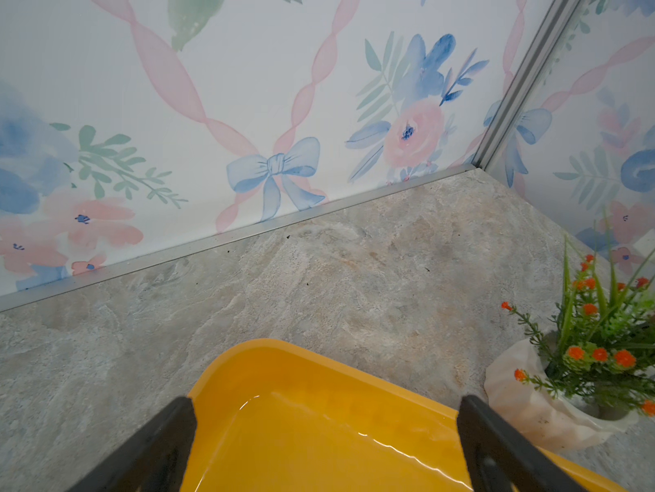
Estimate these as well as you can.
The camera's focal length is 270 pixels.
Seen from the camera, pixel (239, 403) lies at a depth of 0.250 m.
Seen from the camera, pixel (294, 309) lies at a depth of 0.333 m.
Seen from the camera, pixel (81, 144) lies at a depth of 0.272 m.
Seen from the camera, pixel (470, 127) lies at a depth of 0.567 m.
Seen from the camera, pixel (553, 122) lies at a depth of 0.521 m.
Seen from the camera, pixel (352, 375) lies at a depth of 0.224 m.
